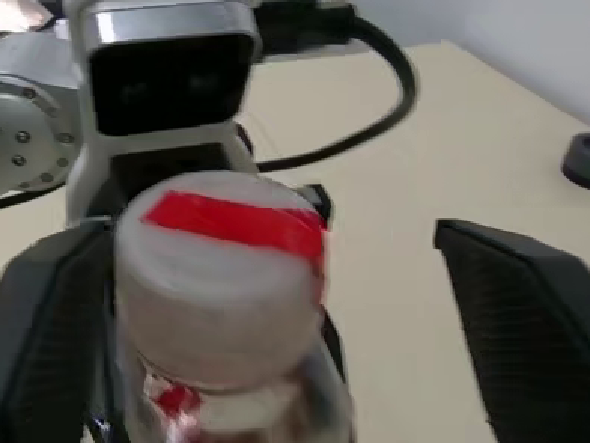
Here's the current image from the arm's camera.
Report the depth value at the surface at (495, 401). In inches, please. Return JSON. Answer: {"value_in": 3.5}
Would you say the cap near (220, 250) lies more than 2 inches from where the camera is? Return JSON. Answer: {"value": true}
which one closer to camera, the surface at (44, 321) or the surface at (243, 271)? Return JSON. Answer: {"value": "surface at (44, 321)"}
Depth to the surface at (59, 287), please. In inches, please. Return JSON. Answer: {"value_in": 2.8}
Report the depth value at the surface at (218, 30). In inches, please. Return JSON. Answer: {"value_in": 5.2}
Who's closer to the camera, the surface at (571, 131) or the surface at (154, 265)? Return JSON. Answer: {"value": "surface at (154, 265)"}
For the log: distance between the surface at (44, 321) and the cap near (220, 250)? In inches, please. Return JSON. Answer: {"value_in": 1.5}
